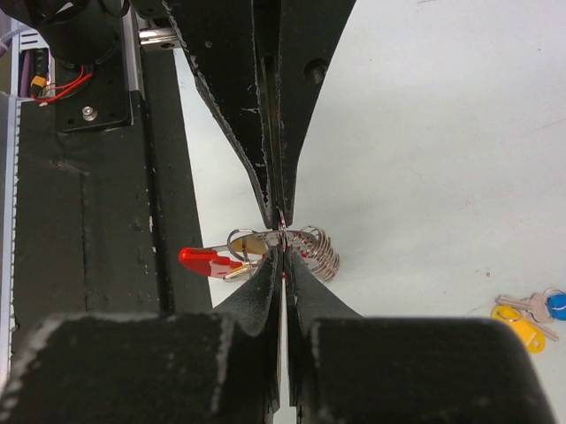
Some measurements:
Is the gap between the fingertips and the blue-tagged key at 553,302 smaller than 40 centimeters?
Options: No | Yes
Yes
lateral offset of the red-tagged key at 203,261 from the gripper fingers?
Options: left by 4.6 centimeters | right by 4.6 centimeters
left by 4.6 centimeters
Is the red-tagged key at 203,261 beyond where the jaws end up after a 4 centimeters advance along their pointing direction?
Options: Yes | No
No
